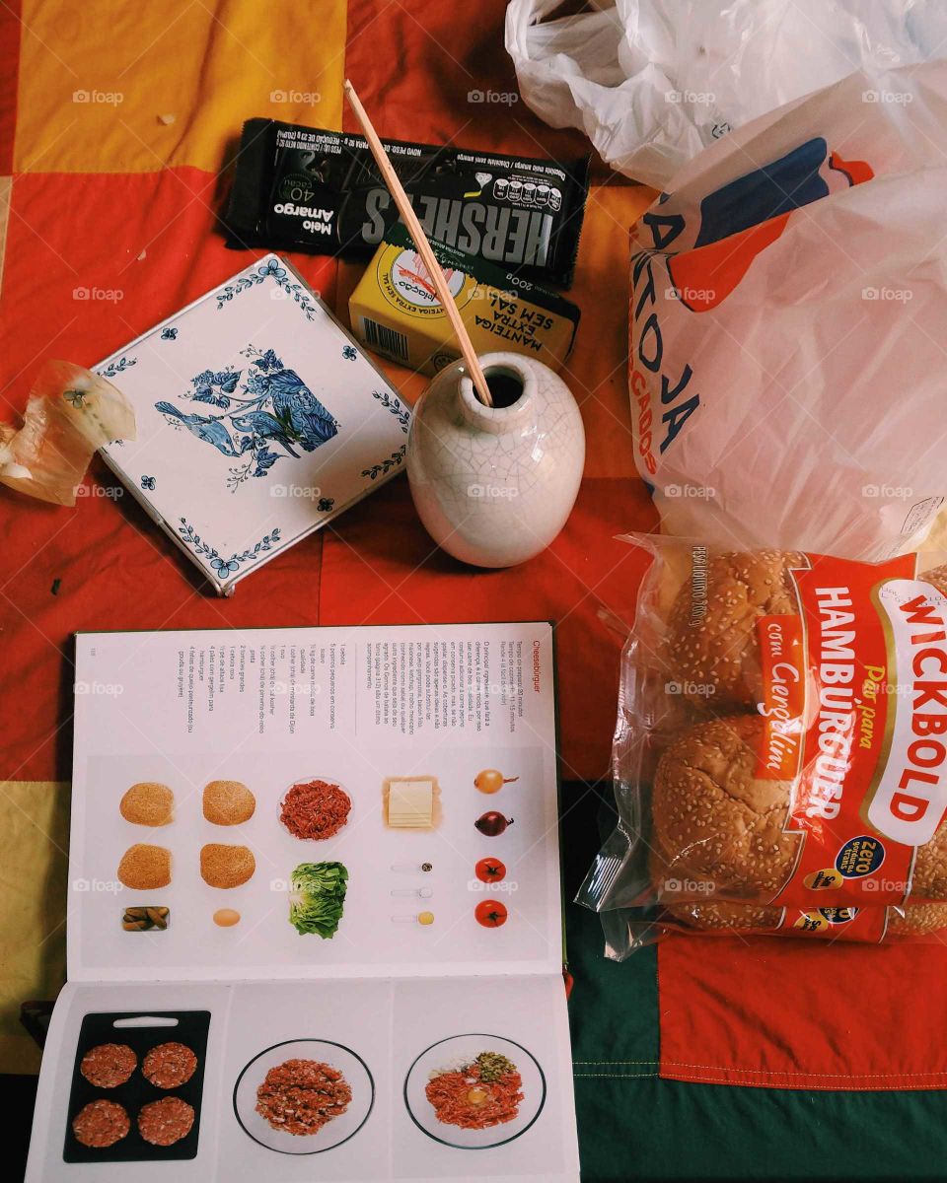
Question: the black chocolate wrapper broader than 3.6 centimeters
Answer: Yes.

Question: Would you mind estimating how wide the book page at pixel (314,803) is? Round it.
Answer: The real-world width of the book page at pixel (314,803) is close to 16 centimeters.

Question: Need to know how long the yellow butter packaging is before moving on. Round it.
Answer: The span of the yellow butter packaging along its longest direction is 11 centimeters.

Question: Which of the two, the book page at pixel (314,803) or the black chocolate wrapper, is bigger when measured along its longest axis?
Answer: Regardless of how they appear in the image, the bigger of the book page at pixel (314,803) and the black chocolate wrapper is the book page.

Question: Could you tell me the width of the white ceramic vase at pixel (495,459)? Round it.
Answer: The real-world width of the white ceramic vase at pixel (495,459) is close to 8 centimeters.

